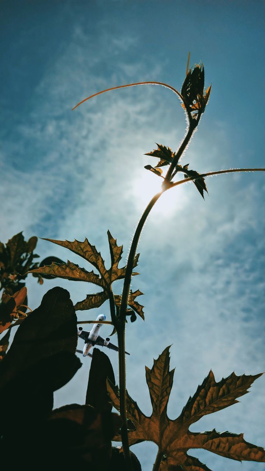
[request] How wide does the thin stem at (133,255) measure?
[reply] 0.3 cm
